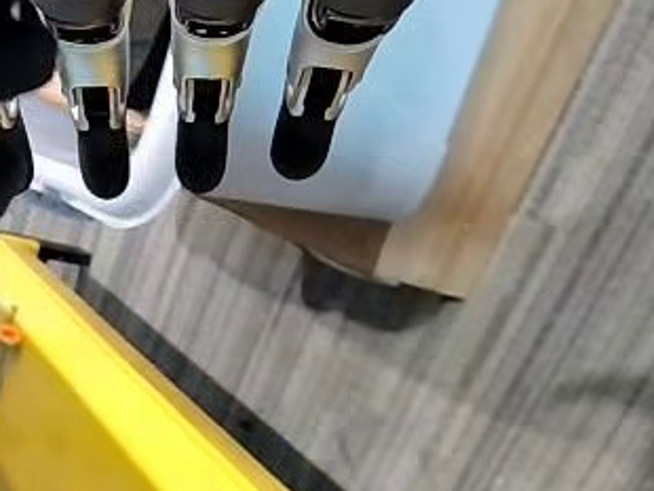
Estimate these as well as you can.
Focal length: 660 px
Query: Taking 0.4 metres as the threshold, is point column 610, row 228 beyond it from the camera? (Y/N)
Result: Y
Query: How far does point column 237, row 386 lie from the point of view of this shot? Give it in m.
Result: 0.828
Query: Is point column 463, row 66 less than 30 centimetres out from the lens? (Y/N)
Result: N
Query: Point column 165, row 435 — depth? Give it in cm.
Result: 65.5
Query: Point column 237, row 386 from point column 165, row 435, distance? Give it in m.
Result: 0.181
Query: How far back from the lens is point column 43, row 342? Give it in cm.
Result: 80.6
